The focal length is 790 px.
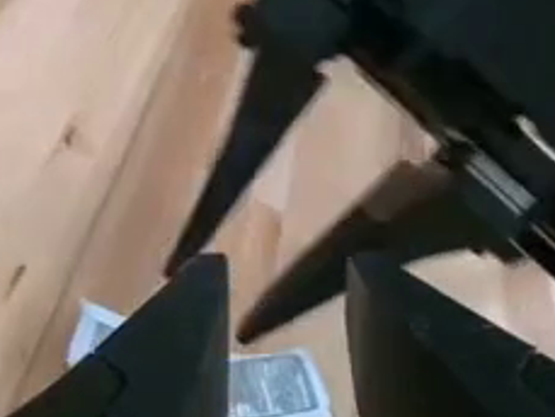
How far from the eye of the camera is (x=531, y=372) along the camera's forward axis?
0.073 metres

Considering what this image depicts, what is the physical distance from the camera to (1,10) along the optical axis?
340 millimetres

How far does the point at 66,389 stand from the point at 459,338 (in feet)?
0.126

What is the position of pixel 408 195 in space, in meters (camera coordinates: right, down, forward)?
(0.034, -0.004, 0.210)

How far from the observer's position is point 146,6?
410 millimetres

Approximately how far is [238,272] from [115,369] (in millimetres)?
254

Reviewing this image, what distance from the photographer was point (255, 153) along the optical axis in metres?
0.209

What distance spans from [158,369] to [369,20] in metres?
0.145

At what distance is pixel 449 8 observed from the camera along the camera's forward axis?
0.147 m

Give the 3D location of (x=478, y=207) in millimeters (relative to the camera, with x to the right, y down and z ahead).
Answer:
(49, -1, 199)

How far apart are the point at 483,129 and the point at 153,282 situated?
14.2 cm

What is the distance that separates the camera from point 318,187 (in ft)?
1.300

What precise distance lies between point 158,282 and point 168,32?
0.540 ft

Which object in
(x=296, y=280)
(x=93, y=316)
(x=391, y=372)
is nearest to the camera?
(x=391, y=372)

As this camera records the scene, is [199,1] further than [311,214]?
Yes

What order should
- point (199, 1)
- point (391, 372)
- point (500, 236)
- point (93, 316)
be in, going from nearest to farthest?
1. point (391, 372)
2. point (500, 236)
3. point (93, 316)
4. point (199, 1)

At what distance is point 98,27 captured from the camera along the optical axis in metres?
0.374

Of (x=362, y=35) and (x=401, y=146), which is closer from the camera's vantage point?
(x=362, y=35)

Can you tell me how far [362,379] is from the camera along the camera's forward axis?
9.8 centimetres

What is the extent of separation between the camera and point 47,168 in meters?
0.299

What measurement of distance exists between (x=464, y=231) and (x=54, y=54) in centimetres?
21.6

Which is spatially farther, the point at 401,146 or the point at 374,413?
the point at 401,146

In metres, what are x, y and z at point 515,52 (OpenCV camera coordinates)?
(0.044, -0.029, 0.148)
